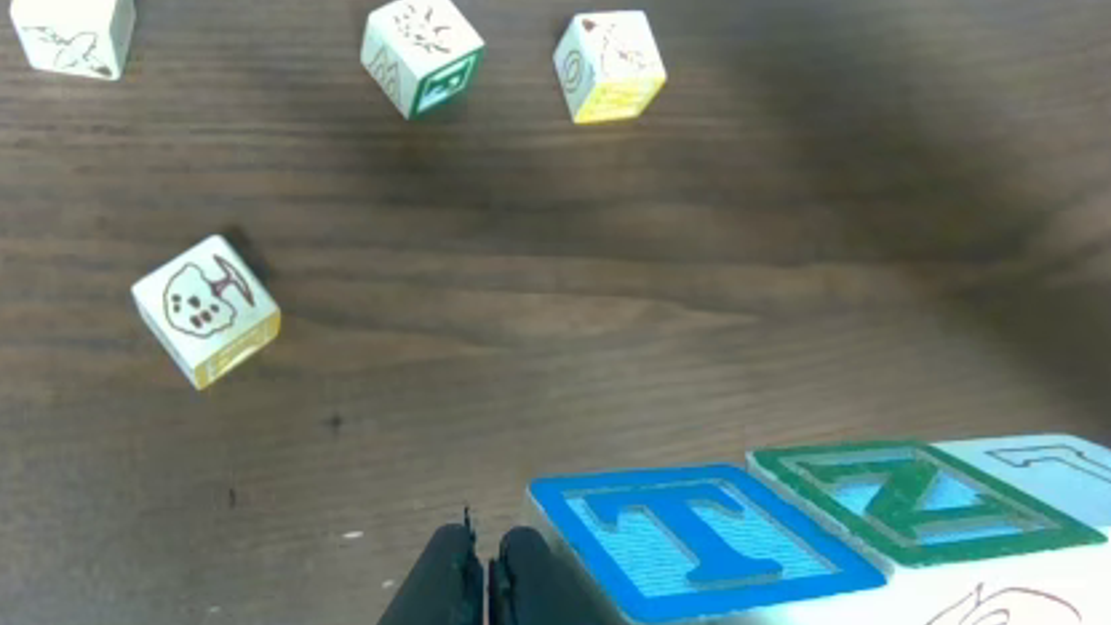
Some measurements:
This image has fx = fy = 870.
After rotating the image 360 degrees, is the whitish block at (70,9) on the right or left of the yellowish-white printed cube at (610,68)? left
Compared with the whitish block at (70,9), which side edge of the frame is the yellowish-white printed cube at (610,68) farther from, left or right? left
